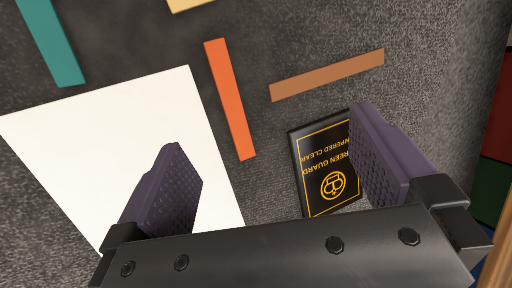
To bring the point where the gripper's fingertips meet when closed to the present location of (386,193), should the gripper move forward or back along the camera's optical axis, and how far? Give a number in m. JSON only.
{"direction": "back", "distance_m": 0.047}

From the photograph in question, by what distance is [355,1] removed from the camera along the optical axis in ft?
1.103

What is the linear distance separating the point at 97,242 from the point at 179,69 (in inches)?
10.98

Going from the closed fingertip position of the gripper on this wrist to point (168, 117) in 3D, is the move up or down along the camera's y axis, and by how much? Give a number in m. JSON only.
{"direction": "up", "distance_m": 0.039}

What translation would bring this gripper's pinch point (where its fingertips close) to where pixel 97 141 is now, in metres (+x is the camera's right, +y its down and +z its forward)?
(-0.206, -0.006, 0.148)

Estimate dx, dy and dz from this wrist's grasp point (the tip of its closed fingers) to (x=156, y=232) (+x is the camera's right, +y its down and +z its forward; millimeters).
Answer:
(-48, 35, -37)

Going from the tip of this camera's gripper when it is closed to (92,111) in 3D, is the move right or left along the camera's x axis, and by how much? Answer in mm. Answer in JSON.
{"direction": "left", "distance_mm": 203}

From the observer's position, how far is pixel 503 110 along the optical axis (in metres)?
0.586

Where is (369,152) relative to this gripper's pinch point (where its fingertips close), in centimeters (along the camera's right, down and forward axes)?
(4.3, 0.1, -3.7)

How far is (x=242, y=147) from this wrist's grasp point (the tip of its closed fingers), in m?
0.217

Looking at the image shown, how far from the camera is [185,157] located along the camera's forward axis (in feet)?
0.434

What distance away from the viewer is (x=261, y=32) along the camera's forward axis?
11.99 inches

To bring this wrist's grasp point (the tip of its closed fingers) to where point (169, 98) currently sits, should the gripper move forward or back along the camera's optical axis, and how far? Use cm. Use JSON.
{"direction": "forward", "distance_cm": 15.9}

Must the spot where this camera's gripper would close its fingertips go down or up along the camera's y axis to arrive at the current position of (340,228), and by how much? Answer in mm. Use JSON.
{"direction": "down", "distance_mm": 20}

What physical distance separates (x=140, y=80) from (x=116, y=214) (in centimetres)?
19.6

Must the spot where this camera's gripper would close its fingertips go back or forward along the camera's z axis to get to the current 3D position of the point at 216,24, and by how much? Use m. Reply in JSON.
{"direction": "forward", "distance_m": 0.151}

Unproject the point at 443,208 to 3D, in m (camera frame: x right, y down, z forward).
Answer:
(0.054, 0.019, 0.064)

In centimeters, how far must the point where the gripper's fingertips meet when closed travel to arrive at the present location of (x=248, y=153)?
22.4

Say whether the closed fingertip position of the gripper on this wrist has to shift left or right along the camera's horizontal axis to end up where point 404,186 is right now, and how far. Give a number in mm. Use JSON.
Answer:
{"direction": "right", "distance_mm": 43}

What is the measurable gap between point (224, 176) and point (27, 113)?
0.249 meters
